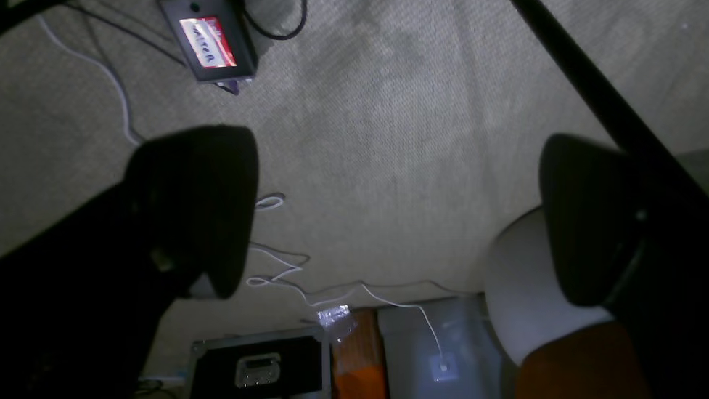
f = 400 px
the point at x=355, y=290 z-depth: 136 centimeters
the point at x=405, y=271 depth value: 128 centimeters
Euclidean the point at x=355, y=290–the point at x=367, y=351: 24 centimeters
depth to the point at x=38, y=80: 71 centimeters
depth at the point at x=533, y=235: 102 centimeters
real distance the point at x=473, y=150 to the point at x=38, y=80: 82 centimeters
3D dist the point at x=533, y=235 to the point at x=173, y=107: 89 centimeters
